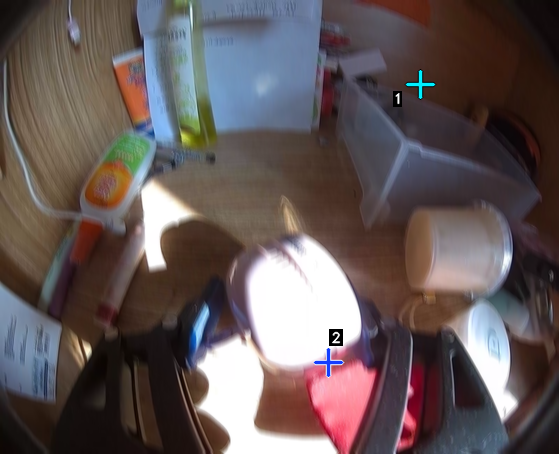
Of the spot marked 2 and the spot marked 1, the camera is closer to the spot marked 2.
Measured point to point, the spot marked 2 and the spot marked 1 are 46 cm apart.
